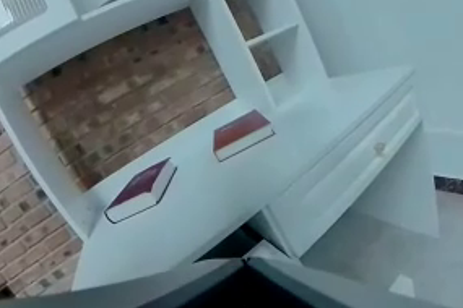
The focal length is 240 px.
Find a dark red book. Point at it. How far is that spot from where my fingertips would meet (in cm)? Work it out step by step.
Where the fingertips would meet: pixel (232, 252), depth ≈ 10.7 cm
Dark red book: pixel (246, 132), depth ≈ 66.6 cm
Ahead = object depth - fingertip depth = 66.6 - 10.7 = 55.9 cm
Right of the fingertips ≈ 0.2 cm
Down from the fingertips ≈ -6.8 cm
Straight-line distance = sqrt(ahead^2 + right^2 + down^2) = sqrt(55.9^2 + 0.2^2 + (-6.8)^2) = 56.3 cm
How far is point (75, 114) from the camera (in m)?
0.784
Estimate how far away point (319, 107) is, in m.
0.679
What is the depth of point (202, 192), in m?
0.523
